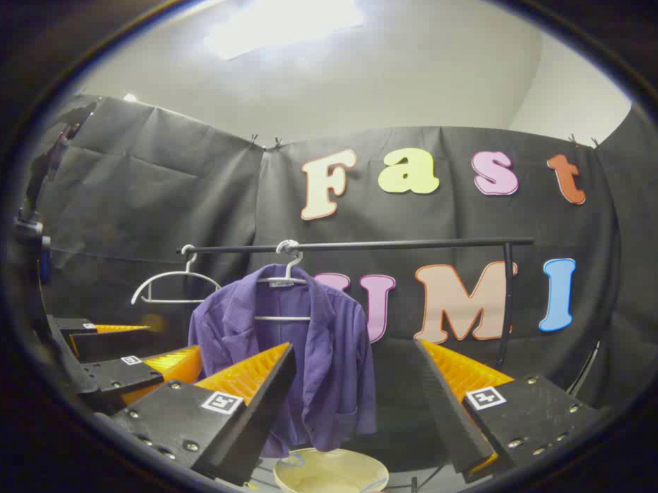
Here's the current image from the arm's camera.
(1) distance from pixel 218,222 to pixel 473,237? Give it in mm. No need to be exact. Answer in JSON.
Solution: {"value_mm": 975}
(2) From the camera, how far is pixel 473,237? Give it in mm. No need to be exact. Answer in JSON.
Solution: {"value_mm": 653}
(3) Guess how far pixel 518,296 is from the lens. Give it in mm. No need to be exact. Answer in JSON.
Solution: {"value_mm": 551}
